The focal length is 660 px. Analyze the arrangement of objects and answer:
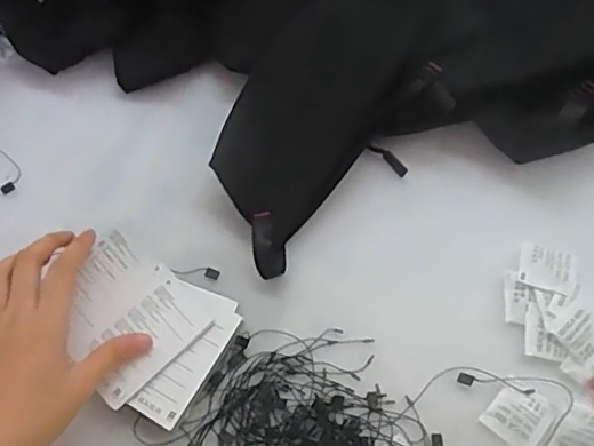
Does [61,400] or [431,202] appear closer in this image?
[61,400]

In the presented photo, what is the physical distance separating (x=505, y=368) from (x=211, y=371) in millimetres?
204

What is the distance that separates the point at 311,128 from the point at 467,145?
13.3 centimetres

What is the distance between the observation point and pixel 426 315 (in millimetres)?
481

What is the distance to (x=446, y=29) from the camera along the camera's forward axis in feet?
1.74

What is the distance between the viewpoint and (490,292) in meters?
0.49

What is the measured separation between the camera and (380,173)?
522 millimetres

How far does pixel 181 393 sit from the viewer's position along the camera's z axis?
43.6 centimetres

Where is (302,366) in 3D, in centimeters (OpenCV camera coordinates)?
(0.4, 10.1, 45.8)

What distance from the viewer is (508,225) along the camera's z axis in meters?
0.51

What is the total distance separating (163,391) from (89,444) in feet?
0.19

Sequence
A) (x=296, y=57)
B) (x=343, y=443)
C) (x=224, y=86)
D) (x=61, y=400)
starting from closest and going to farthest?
(x=61, y=400) → (x=343, y=443) → (x=296, y=57) → (x=224, y=86)

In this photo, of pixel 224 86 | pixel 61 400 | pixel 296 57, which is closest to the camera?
pixel 61 400

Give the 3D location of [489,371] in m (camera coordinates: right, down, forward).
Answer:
(0.134, 0.103, 0.459)

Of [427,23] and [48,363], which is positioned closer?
[48,363]

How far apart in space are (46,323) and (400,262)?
10.06 inches

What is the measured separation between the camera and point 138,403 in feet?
1.42

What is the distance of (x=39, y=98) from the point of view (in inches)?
21.77

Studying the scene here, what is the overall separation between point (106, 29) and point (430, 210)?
309mm

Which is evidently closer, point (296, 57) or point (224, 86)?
point (296, 57)

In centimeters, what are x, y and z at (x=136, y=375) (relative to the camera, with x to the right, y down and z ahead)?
(-10.9, 10.3, 43.7)

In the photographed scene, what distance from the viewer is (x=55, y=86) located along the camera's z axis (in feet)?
1.83

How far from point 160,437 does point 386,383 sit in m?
0.16
